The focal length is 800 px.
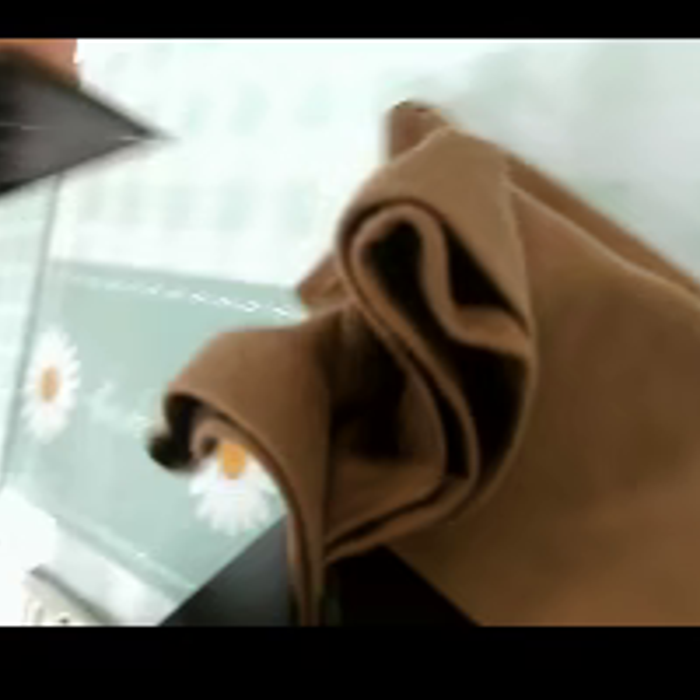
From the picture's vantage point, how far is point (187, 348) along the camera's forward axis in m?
0.674

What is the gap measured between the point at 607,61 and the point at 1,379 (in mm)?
749

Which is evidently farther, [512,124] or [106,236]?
[106,236]

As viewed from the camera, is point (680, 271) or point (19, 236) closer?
point (680, 271)

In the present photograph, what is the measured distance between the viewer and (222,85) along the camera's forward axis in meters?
0.685

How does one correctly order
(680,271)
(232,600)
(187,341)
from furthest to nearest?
(187,341) > (680,271) > (232,600)

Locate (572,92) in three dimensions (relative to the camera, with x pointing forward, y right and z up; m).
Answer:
(0.454, 0.122, 0.141)

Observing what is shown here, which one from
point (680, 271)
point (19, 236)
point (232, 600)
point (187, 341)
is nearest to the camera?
point (232, 600)

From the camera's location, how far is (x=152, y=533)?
0.674 m

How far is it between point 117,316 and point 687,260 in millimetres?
525

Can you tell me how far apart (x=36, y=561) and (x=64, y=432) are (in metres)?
0.138

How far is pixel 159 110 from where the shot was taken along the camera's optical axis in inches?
29.58

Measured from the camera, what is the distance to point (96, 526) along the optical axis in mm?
738

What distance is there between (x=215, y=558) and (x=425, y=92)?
372mm

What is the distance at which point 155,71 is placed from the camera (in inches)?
30.17

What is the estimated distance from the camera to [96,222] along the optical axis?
0.809 metres

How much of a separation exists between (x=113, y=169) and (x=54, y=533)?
1.216 ft

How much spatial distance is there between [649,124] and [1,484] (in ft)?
2.506

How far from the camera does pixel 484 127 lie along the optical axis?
0.492 meters

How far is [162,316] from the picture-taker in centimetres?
70.4

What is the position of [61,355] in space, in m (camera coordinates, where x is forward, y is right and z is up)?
(0.826, -0.303, -0.005)

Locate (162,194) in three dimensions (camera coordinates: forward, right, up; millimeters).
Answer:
(728, -171, 142)

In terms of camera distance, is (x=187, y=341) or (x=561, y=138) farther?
(x=187, y=341)
